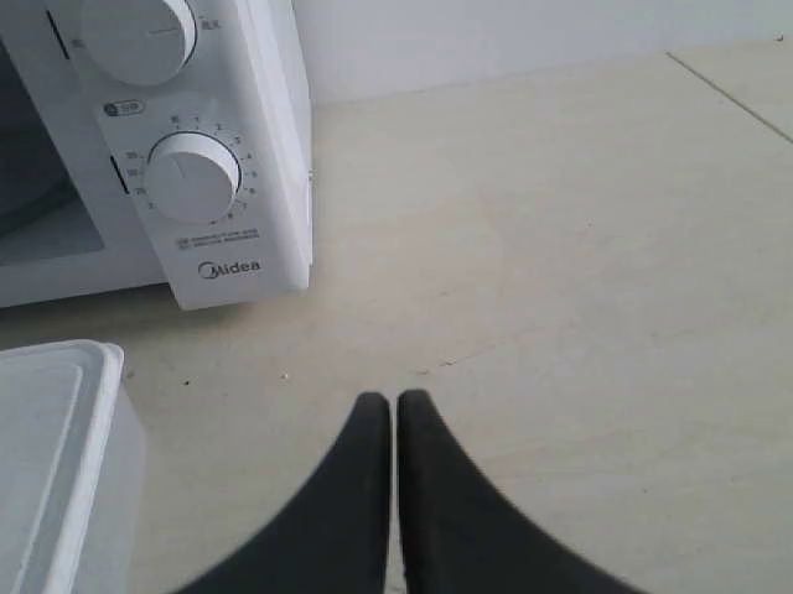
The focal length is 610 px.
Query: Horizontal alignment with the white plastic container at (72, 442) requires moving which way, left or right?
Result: Left
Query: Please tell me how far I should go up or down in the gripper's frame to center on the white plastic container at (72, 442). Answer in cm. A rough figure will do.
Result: 9 centimetres down
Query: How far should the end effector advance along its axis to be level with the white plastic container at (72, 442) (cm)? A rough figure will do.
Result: About 12 centimetres
